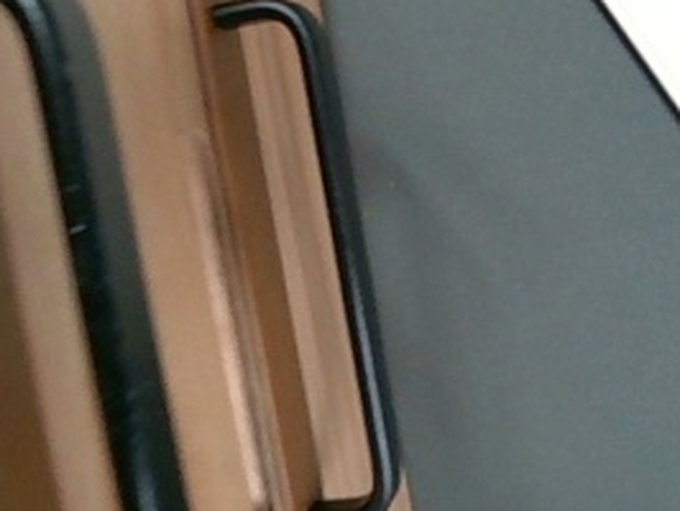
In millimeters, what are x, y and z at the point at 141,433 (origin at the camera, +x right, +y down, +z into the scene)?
(-35, 31, 174)

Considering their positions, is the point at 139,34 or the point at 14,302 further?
the point at 139,34

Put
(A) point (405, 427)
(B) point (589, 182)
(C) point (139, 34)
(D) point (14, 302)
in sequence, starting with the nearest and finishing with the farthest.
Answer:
(D) point (14, 302), (C) point (139, 34), (B) point (589, 182), (A) point (405, 427)

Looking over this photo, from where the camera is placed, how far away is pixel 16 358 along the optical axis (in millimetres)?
187

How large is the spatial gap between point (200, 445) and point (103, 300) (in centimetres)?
9.3

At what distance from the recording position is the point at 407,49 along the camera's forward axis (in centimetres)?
41.9

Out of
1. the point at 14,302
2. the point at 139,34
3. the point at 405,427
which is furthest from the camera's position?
the point at 405,427

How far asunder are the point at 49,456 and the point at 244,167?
0.433ft

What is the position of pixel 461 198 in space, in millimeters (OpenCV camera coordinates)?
(52, -25, 425)

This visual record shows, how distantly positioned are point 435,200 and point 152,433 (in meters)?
0.27

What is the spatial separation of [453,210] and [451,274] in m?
0.03

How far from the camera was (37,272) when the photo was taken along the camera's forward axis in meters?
0.20

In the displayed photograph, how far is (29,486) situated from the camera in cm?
18.5

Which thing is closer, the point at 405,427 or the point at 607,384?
the point at 607,384

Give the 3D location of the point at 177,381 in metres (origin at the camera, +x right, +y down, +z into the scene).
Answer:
(-0.040, 0.031, 0.246)

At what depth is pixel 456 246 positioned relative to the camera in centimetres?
43.0

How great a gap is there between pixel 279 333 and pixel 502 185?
14.8 cm

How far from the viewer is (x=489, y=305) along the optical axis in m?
0.43

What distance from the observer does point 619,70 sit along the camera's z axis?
15.65 inches

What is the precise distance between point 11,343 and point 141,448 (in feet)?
0.11

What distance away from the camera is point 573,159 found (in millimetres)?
409

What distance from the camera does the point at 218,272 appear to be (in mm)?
281
